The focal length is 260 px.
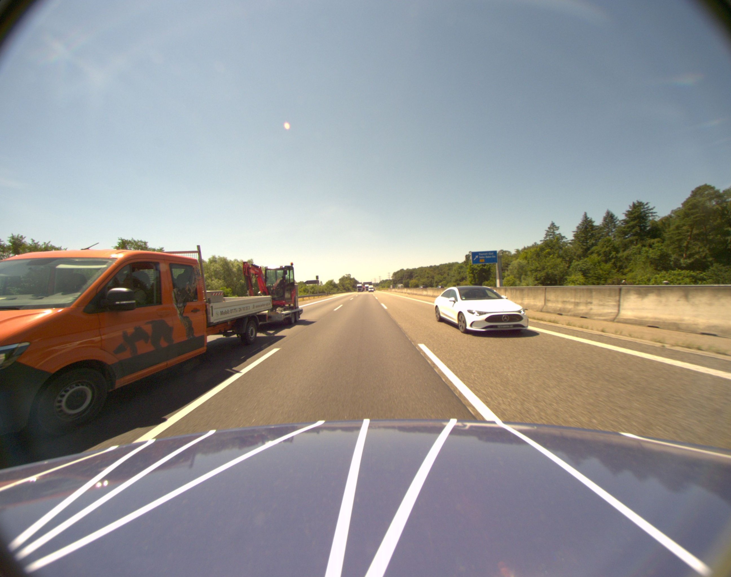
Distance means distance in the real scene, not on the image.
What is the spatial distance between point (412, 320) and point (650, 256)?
63.5m

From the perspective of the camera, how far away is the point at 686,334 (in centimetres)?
658

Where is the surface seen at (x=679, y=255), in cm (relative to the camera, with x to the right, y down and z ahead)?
(5729, -655, 4700)

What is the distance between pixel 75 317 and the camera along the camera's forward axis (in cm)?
314

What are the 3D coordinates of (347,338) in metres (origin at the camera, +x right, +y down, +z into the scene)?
(-0.64, 1.55, 8.48)

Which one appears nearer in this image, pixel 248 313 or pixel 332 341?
pixel 248 313

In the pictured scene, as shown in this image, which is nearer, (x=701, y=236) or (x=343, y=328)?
(x=343, y=328)

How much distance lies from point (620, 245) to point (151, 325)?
8875cm

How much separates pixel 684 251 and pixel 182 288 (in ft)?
254

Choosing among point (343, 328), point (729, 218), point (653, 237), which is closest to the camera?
point (343, 328)

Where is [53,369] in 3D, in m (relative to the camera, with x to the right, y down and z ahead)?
(-3.40, 0.85, 2.78)

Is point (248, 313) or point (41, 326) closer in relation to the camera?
point (41, 326)

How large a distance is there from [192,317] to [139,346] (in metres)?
1.23

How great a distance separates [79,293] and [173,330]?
1.89 metres

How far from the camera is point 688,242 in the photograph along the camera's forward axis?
1882 inches

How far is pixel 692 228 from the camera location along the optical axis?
46.7m

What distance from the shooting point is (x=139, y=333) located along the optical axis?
150 inches

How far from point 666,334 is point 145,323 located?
11.9 meters

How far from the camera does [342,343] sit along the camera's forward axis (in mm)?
7731

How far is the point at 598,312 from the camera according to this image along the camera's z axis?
923 centimetres

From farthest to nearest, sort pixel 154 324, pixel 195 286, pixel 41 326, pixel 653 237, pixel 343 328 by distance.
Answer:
pixel 653 237 → pixel 343 328 → pixel 195 286 → pixel 154 324 → pixel 41 326

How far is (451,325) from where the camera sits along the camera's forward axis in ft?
34.3

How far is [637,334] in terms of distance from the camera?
7295 millimetres
